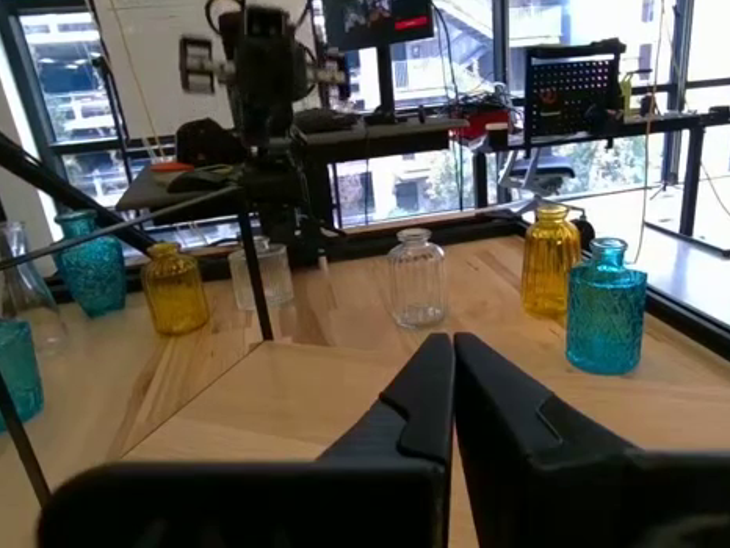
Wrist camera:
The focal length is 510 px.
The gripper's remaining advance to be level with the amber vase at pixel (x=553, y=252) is 40.8 cm.
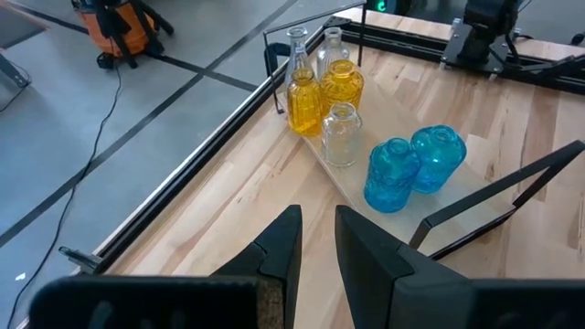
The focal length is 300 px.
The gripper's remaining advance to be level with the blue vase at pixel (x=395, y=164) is 23.9 cm.
